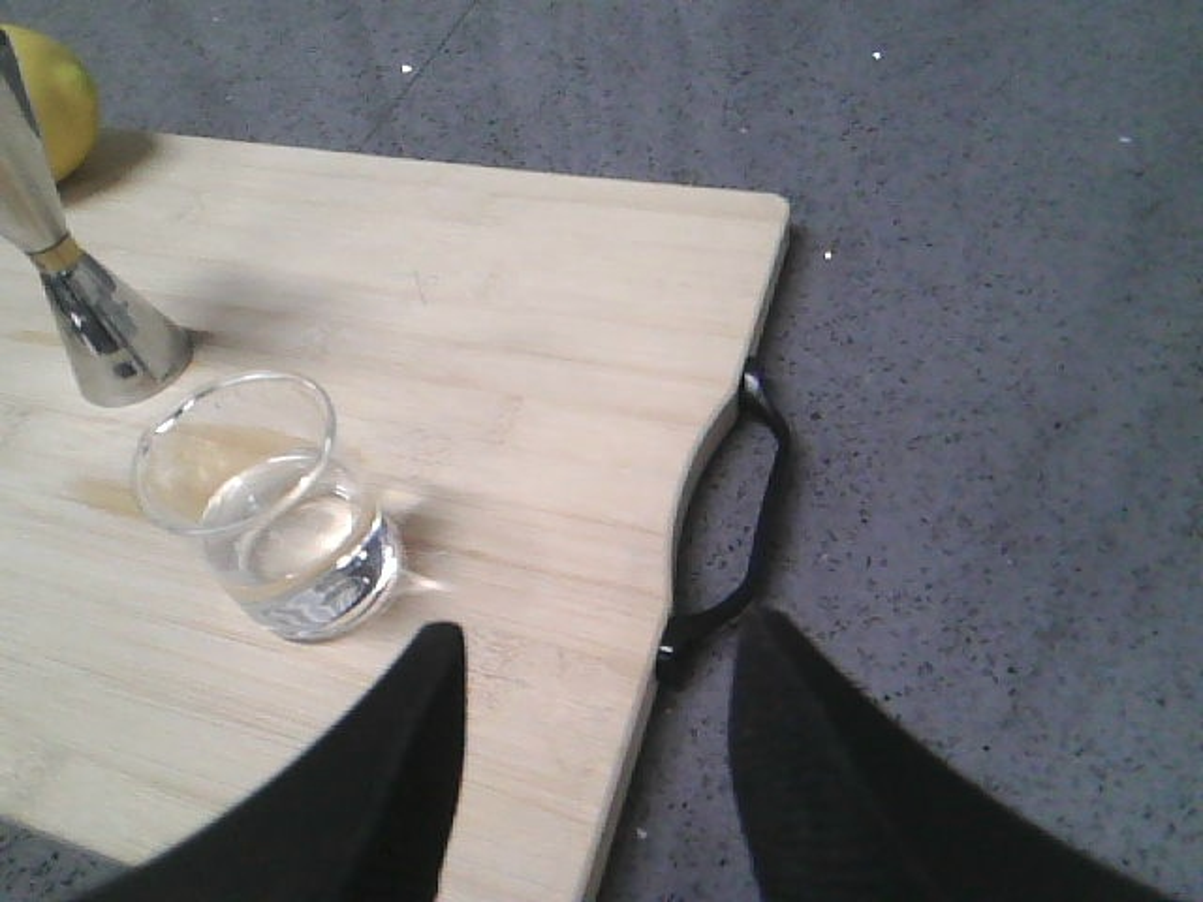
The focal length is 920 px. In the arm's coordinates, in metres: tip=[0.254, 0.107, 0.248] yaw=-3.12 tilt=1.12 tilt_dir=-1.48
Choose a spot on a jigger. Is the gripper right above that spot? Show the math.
Jigger: pixel (85, 311)
Where the gripper would land: below the image
Offset right in the image: about -0.175 m
Offset up in the image: about 0.178 m
Image right, in the arm's axes = (cos(yaw), sin(yaw)) = (cos(-3.12), sin(-3.12)) = (-1.000, -0.022)
Image up, in the arm's axes = (-sin(yaw), cos(yaw)) = (0.022, -1.000)
Move = offset right * image right + offset up * image up = -0.175 * (-1.000, -0.022) + 0.178 * (0.022, -1.000) = (0.179, -0.174) m
Target = tip + move = (0.254, 0.107) + (0.179, -0.174) = (0.433, -0.067) m
Distance to move = sqrt(0.179^2 + (-0.174)^2) = 0.250 m
Lined up (within 0.02 m)? 0.250 >= 0.02, so no
